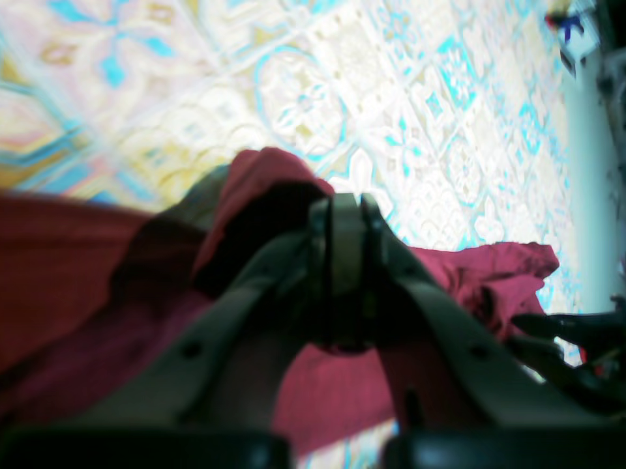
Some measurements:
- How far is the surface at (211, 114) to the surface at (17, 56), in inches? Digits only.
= 3.6
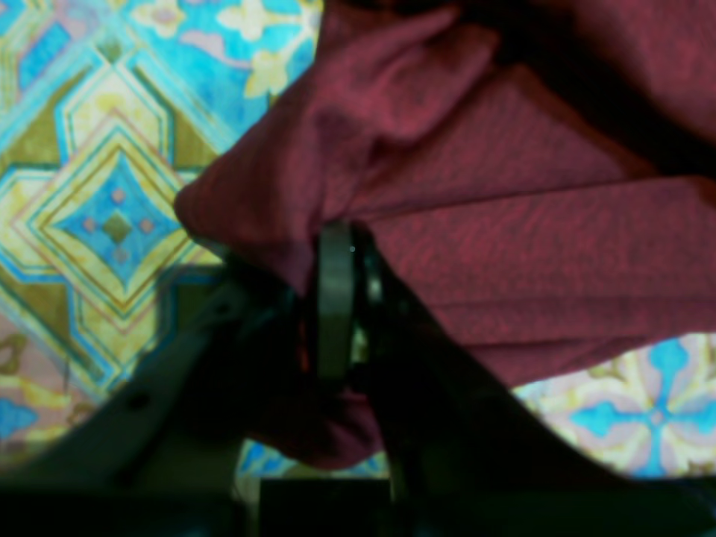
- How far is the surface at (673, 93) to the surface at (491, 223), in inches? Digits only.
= 2.5
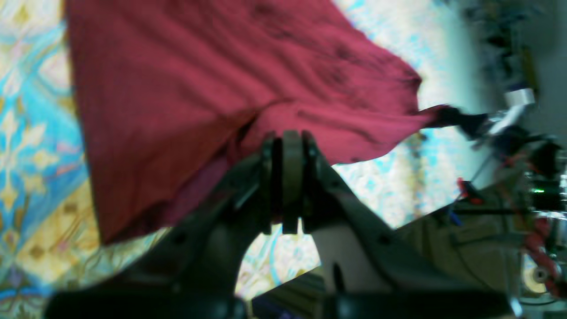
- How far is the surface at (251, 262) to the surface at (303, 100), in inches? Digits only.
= 8.9
